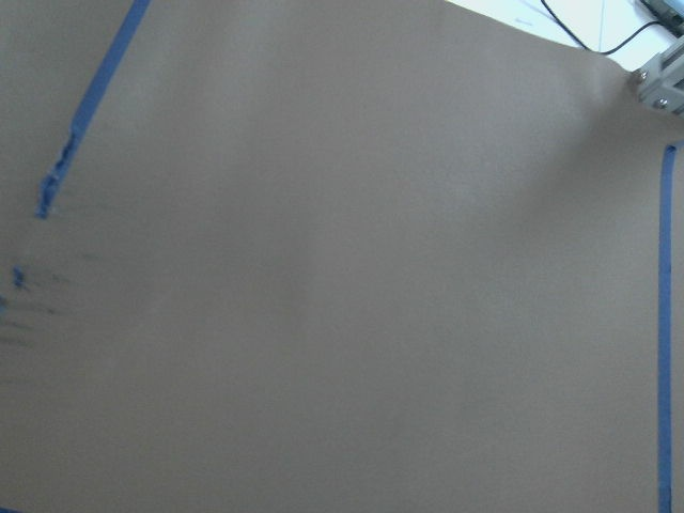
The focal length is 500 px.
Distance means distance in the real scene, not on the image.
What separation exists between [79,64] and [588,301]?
409 millimetres

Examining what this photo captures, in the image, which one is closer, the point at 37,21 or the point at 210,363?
the point at 210,363

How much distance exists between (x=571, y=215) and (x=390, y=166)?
14.7cm

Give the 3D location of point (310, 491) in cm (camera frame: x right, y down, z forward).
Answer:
(-1.9, 13.8, 29.6)

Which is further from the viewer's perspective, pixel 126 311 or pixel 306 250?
pixel 306 250

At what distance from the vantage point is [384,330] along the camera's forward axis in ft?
1.09

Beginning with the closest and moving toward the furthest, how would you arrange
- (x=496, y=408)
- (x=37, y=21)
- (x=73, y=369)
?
(x=73, y=369), (x=496, y=408), (x=37, y=21)

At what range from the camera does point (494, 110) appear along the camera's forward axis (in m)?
0.41

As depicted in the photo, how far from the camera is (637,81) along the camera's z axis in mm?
442

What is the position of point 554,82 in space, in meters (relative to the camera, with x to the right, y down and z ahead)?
(0.182, -0.152, 0.427)

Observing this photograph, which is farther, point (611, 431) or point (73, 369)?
point (611, 431)

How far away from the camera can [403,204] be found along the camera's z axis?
366 mm

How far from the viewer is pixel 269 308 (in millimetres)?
326

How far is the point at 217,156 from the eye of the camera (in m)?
0.35

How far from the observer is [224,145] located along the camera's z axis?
35.7 centimetres

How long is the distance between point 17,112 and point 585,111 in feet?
1.44

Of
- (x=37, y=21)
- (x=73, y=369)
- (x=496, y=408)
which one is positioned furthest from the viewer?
(x=37, y=21)

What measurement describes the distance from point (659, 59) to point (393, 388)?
369 mm

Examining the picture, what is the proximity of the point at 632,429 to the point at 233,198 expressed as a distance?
1.045ft

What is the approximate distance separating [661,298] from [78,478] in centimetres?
41.5

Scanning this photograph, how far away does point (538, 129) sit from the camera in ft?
1.34

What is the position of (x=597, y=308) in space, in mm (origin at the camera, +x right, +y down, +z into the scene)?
(189, 36, 367)

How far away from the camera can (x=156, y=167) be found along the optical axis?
0.34m
